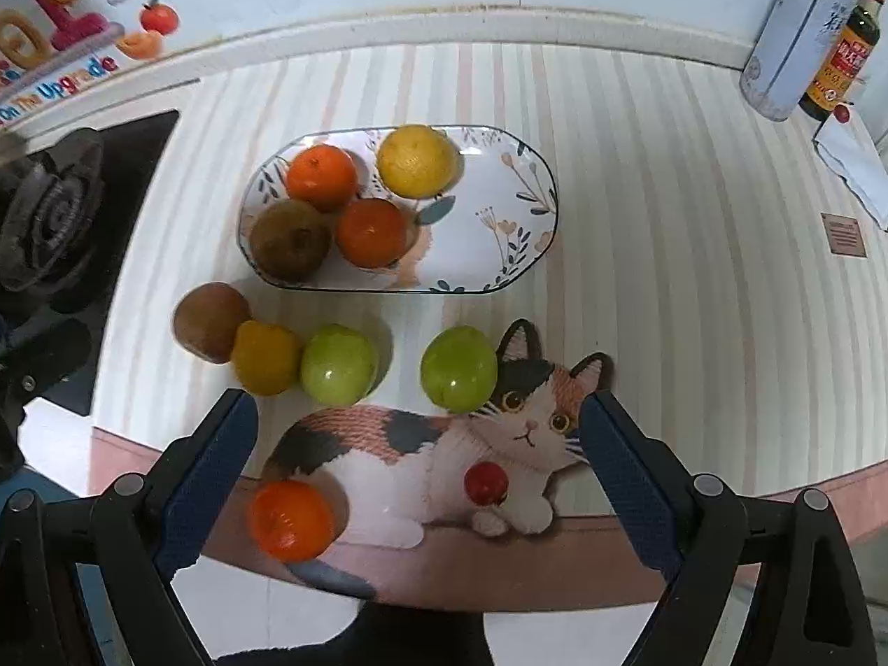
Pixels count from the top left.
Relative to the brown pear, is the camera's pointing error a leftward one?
No.

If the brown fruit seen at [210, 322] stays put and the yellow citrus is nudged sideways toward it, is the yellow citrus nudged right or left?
Left.

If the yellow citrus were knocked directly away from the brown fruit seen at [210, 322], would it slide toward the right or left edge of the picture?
Right.

